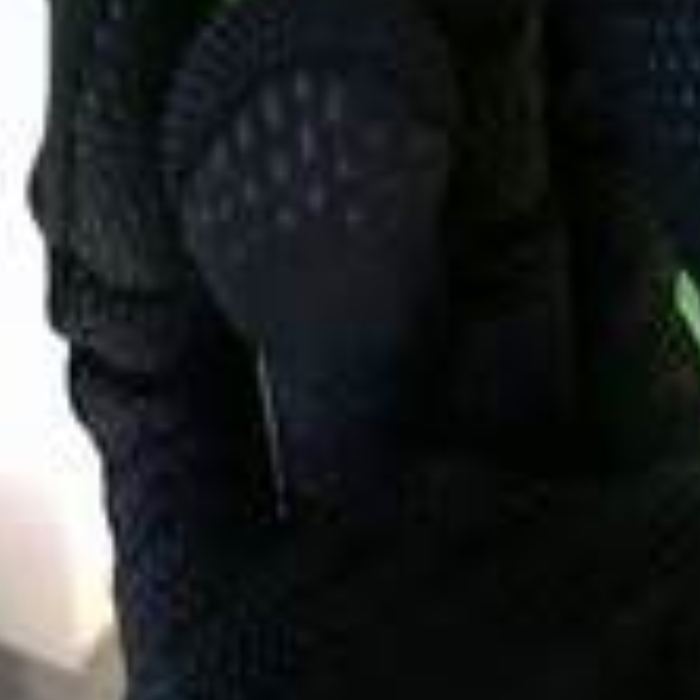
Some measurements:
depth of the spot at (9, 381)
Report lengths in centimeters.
317.8 cm.
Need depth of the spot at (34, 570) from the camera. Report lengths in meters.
3.287 m.
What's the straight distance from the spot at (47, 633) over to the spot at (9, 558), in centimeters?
25.1 cm.
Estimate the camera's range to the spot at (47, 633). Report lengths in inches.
130.7 in.
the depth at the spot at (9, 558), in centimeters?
331.6 cm.
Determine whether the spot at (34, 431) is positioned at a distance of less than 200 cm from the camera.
No.
